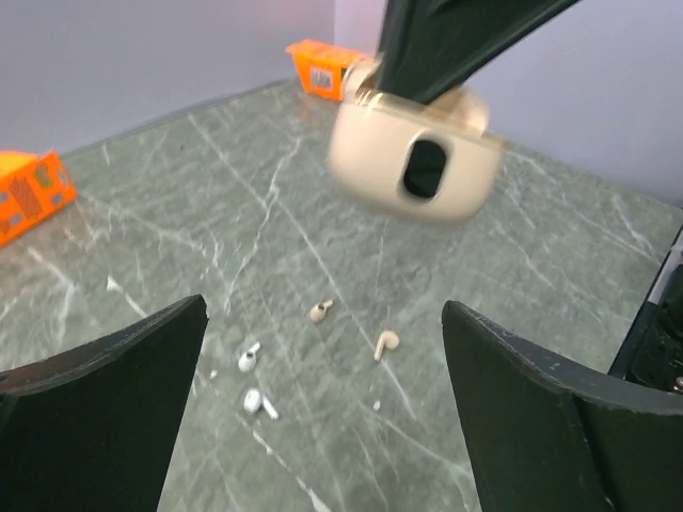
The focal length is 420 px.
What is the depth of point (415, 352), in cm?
38.5
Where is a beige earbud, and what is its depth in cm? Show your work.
Location: (387, 340)
Endpoints: (373, 355), (395, 333)
Span in the image = √((395 − 373)² + (355 − 333)²) = 31 px
Actual span ≈ 2.8 cm
Depth = focal length × actual span / span in the image = 420 × 2.8 / 31 = 37.9 cm
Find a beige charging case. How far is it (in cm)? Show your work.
Location: (380, 130)
Endpoints: (336, 117), (495, 176)
Span in the image = √((495 − 336)² + (176 − 117)²) = 170 px
Actual span ≈ 5.0 cm
Depth = focal length × actual span / span in the image = 420 × 5.0 / 170 = 12.4 cm
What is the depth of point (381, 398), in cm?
35.1
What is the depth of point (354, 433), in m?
0.328
